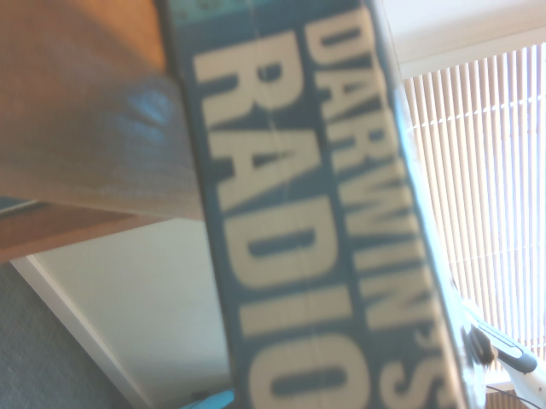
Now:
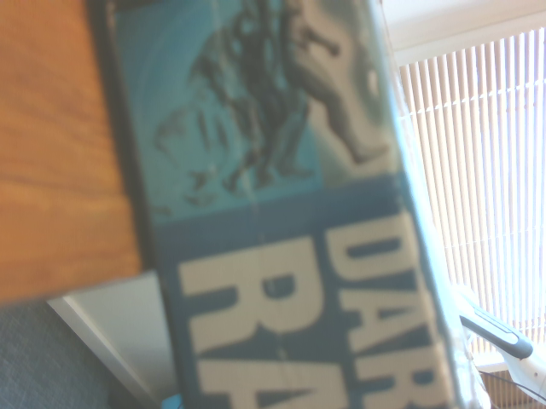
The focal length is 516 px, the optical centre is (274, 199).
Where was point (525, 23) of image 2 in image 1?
[527, 38]
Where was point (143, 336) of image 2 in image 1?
[147, 348]
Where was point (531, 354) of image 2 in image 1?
[535, 368]
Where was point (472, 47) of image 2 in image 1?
[475, 61]
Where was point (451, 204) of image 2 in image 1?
[455, 218]
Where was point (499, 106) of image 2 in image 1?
[502, 120]
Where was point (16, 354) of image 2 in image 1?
[20, 362]
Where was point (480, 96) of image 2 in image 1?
[484, 110]
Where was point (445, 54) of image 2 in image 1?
[449, 68]
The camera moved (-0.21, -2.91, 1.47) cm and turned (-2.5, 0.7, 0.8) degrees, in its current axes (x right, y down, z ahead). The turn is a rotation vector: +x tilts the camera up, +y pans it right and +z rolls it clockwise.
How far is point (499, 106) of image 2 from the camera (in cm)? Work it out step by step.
Match in image 1: (502, 120)
Lens distortion: small
Corrected for the turn = (502, 120) rotated by (2.5, -0.7, -0.8) degrees = (495, 94)
Disparity in y = 94 - 106 = -12 px
Pixels from centre = 94 - 199 = -105 px
Depth = (focal length · move down - pixels from centre · move ahead) / disparity = (516 · (-2.91) - (-105) · 1.47) / (-12) = (-1501.56 - (-154.35)) / (-12) = -1347.21 / (-12) = 112.3 cm
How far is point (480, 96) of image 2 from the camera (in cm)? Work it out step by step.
Match in image 1: (484, 110)
Lens distortion: small
Corrected for the turn = (484, 110) rotated by (2.5, -0.7, -0.8) degrees = (477, 84)
Disparity in y = 84 - 96 = -12 px
Pixels from centre = 84 - 199 = -115 px
Depth = (focal length · move down - pixels from centre · move ahead) / disparity = (516 · (-2.91) - (-115) · 1.47) / (-12) = (-1501.56 - (-169.05)) / (-12) = -1332.51 / (-12) = 111.0 cm
